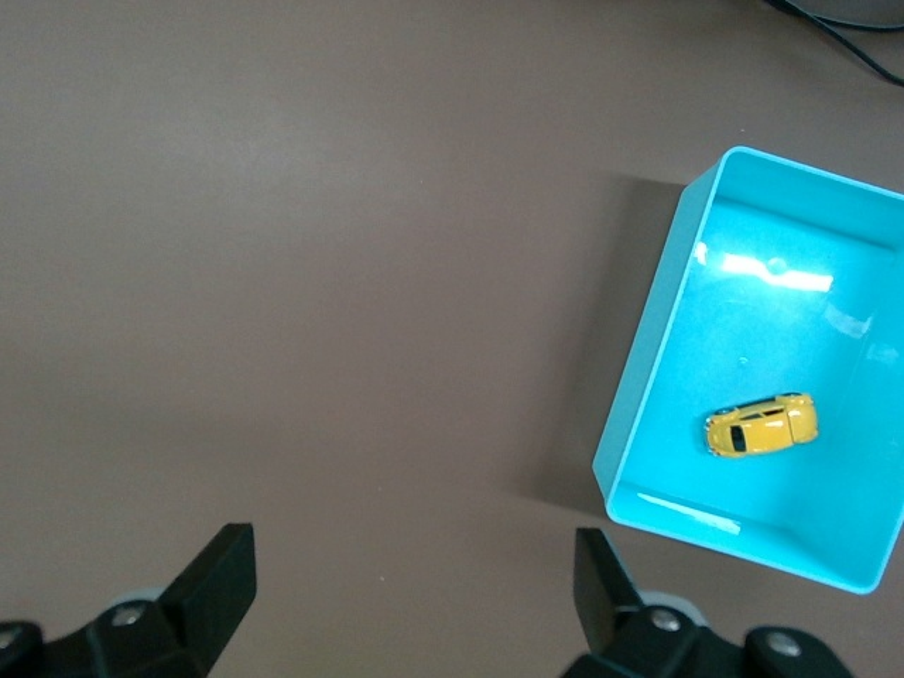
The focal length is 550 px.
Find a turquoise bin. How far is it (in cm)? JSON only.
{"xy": [777, 297], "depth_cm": 53.8}
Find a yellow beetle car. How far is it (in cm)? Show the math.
Location: (770, 424)
Opposite edges: (707, 440), (815, 413)
Size in pixels = √((815 − 707)² + (440 − 413)²) = 111 px
True size ≈ 10.4 cm
Distance = focal length × true size ÷ size in pixels = 550 × 10.4 ÷ 111 = 51.5 cm
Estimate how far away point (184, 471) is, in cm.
56.2
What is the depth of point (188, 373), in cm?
55.4
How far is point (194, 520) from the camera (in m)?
0.566
